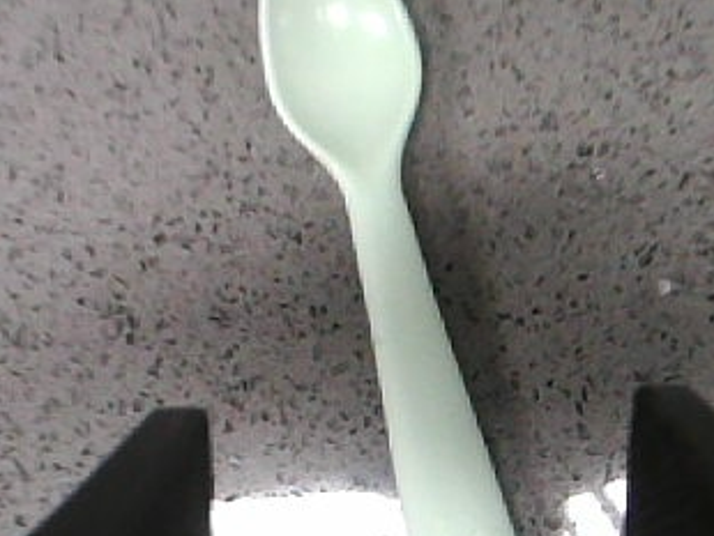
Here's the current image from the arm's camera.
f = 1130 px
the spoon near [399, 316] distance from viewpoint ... 22.7 cm
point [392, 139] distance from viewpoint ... 23.1 cm
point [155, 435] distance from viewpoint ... 10.6 cm
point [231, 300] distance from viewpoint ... 24.1 cm
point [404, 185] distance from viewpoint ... 23.9 cm
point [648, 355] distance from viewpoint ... 23.0 cm
